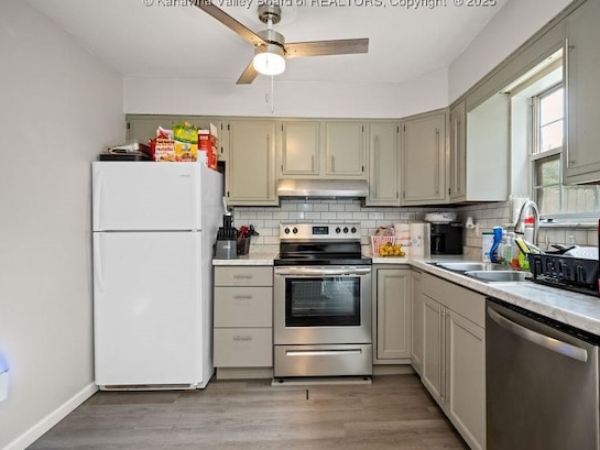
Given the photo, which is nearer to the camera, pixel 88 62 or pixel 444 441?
pixel 444 441

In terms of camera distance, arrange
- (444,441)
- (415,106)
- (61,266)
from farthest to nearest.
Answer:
(415,106)
(61,266)
(444,441)

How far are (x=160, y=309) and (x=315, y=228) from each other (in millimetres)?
1451

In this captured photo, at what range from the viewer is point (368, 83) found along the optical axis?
3169 mm

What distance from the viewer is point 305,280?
273 centimetres

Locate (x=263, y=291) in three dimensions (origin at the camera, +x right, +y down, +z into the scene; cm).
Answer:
(-28, 52, 276)

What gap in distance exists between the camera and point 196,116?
3.20 m

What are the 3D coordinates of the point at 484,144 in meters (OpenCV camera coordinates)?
(1.39, -0.61, 2.57)

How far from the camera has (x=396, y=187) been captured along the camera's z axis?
3174mm

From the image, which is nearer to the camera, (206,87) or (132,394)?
(132,394)

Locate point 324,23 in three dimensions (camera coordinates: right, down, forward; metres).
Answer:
(0.16, -1.30, 2.26)

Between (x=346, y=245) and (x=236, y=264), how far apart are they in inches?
41.6

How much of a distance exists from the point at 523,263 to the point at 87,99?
3138mm

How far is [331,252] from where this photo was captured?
128 inches

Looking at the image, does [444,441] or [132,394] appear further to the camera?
[132,394]

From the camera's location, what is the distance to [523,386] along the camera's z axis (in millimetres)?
1257

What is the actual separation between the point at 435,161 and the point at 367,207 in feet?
2.49

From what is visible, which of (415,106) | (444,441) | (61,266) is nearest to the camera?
(444,441)

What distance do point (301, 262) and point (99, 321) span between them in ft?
4.89

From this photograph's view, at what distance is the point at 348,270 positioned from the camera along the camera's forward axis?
2719 millimetres

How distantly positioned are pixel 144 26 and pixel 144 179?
1.00 meters

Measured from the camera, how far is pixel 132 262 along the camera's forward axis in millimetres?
2549

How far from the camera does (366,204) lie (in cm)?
319
